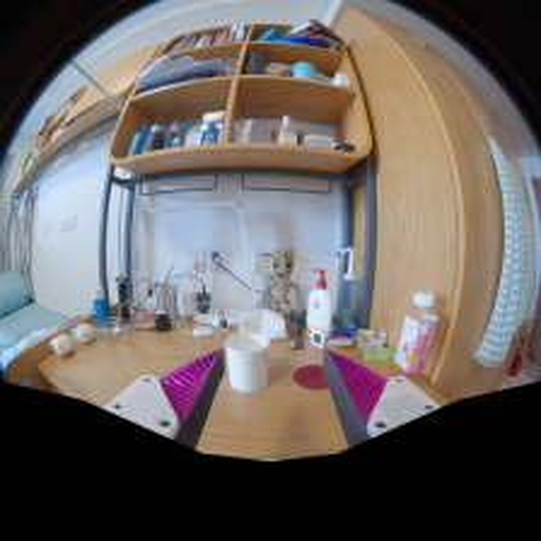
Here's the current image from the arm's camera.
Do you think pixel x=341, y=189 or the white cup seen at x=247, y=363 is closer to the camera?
The white cup seen at x=247, y=363.
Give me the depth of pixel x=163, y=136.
49.1 cm.
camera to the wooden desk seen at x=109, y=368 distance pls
30.9 cm.
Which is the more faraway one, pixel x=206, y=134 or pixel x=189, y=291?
Pixel x=189, y=291.
